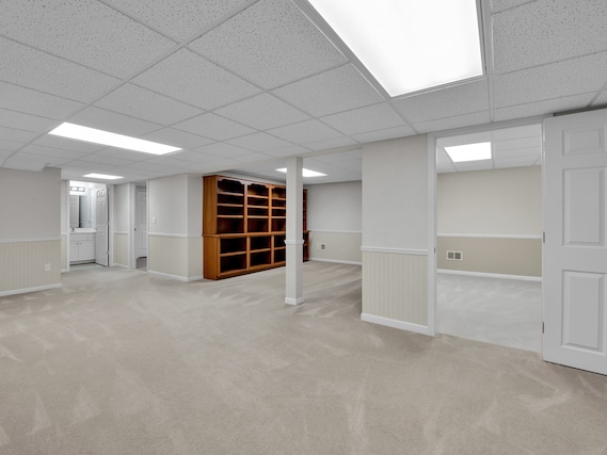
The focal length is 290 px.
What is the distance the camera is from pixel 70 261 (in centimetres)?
794

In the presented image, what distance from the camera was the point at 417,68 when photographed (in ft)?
6.23

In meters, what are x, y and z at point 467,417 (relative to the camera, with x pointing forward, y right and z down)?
(1.84, 1.02, 1.18)

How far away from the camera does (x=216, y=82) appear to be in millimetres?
1989

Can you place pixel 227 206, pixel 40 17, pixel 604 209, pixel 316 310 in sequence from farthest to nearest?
pixel 227 206, pixel 316 310, pixel 604 209, pixel 40 17

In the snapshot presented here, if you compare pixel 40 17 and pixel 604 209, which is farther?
pixel 604 209

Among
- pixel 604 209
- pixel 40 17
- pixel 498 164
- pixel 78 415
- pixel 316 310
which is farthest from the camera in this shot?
pixel 498 164

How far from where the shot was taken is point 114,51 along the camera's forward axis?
1.61m

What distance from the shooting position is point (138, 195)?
819 centimetres

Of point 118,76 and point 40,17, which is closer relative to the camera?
point 40,17

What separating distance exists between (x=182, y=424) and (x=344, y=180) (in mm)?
6636

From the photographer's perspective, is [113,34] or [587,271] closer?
[113,34]

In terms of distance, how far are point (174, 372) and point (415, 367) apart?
6.46ft

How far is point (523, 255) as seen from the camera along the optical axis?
19.4ft

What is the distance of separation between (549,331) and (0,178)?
25.0 feet

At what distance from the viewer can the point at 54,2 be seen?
1247 mm

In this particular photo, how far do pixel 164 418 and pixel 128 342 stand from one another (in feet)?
4.55

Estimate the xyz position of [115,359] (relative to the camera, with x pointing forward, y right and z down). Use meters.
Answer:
(2.51, -1.63, 1.15)

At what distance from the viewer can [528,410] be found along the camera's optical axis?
6.24ft

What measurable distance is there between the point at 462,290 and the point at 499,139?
2619 millimetres

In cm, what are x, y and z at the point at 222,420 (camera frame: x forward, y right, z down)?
(178, -50, 118)

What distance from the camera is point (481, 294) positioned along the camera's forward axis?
4.88 metres

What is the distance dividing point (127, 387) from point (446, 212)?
6.59 meters
